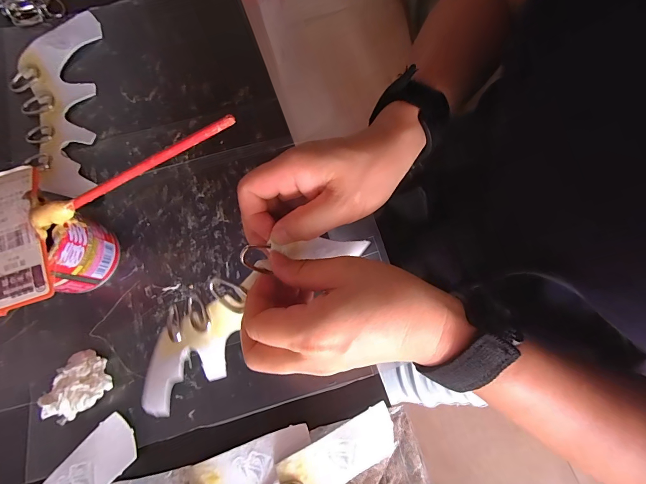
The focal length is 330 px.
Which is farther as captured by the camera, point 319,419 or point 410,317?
point 319,419

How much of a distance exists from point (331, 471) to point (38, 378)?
24.7 centimetres

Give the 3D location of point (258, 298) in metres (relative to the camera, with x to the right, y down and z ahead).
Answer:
(-0.038, 0.034, 0.198)

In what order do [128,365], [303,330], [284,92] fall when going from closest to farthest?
[303,330]
[128,365]
[284,92]

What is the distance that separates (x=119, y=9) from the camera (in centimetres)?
36.3

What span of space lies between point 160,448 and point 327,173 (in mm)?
242

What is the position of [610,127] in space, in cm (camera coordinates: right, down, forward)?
(20.6, -8.2, 23.7)

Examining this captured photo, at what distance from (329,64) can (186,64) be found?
1.104m

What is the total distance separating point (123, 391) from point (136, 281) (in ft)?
0.293

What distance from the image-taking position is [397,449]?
0.256m

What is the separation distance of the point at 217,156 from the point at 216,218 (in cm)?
6.1

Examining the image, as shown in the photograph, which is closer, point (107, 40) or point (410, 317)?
point (410, 317)

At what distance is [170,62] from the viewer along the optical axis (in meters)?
0.348

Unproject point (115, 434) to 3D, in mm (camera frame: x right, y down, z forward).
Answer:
(-157, 145, 250)

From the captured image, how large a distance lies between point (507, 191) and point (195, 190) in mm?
271

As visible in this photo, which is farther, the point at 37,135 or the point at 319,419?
the point at 37,135

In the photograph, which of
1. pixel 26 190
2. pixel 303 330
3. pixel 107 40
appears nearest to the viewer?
pixel 303 330

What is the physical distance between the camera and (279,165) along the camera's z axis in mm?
204

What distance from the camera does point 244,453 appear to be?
0.251m

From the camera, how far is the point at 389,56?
4.277 feet

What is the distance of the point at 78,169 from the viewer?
309 mm

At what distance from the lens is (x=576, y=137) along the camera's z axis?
9.73 inches

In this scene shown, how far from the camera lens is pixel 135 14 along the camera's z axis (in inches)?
14.23
